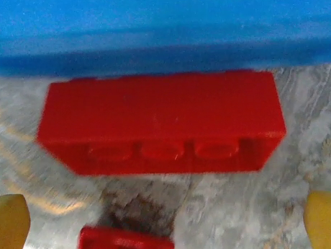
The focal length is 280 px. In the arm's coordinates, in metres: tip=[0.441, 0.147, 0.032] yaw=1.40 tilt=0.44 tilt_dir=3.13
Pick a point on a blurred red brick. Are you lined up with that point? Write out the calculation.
Blurred red brick: at (160, 122)
Where the gripper would land: (169, 193)
Error right in the image ~ 0.001 m
Error up in the image ~ 0.030 m
Image right, in the arm's axes = (cos(yaw), sin(yaw)) = (cos(1.40), sin(1.40)) = (0.170, 0.985)
Image up, in the arm's axes = (-sin(yaw), cos(yaw)) = (-0.985, 0.170)
Move = error right * image right + error up * image up = 0.001 * (0.170, 0.985) + 0.030 * (-0.985, 0.170) = (-0.029, 0.006) m
Goal = tip + move = (0.441, 0.147) + (-0.029, 0.006) = (0.412, 0.153) m
Length of the move = sqrt((-0.029)**2 + 0.006**2) = 0.030 m
Lined up (within 0.02 m)? 0.030 >= 0.02, so no
